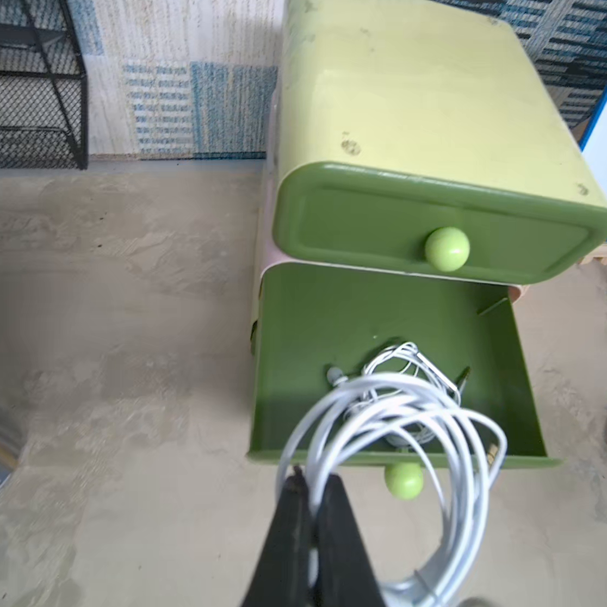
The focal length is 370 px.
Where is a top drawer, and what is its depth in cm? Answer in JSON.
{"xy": [426, 138], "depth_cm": 17.9}
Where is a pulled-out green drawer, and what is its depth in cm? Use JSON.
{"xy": [335, 313], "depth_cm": 28.9}
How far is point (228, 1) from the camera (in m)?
0.37
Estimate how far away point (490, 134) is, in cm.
19.4
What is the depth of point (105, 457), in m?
0.28
